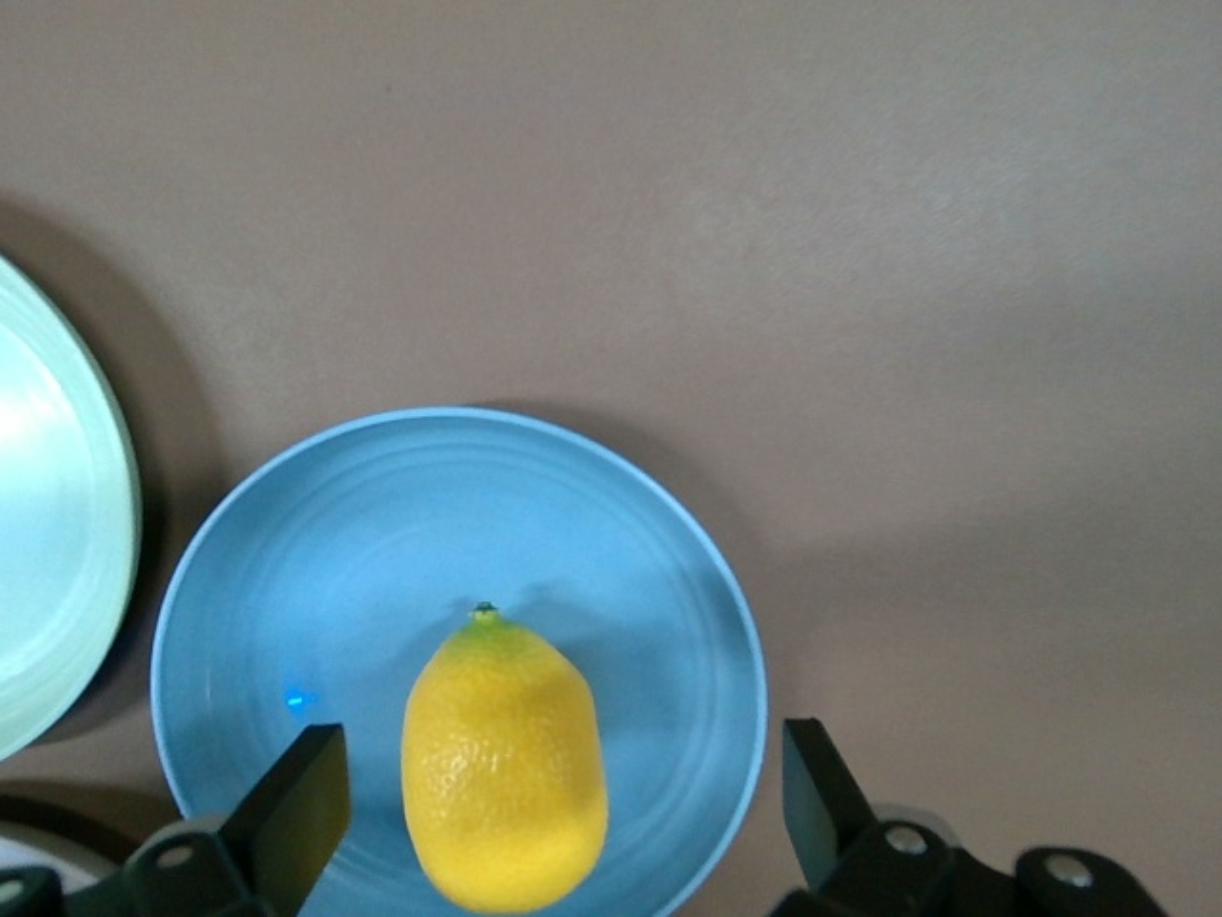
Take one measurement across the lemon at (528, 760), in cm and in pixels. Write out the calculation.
Actual span ≈ 5.9 cm
Endpoints: (401, 760), (602, 760)
Span in pixels = 602 − 401 = 201 px
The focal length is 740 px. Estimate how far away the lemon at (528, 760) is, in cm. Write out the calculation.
Depth = focal length × actual span / span in pixels = 740 × 5.9 / 201 = 21.7 cm
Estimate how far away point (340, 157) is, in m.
0.24
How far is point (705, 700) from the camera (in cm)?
24.7
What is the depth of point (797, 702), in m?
0.26
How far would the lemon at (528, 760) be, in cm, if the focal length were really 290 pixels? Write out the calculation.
Depth = focal length × actual span / span in pixels = 290 × 5.9 / 201 = 8.5 cm
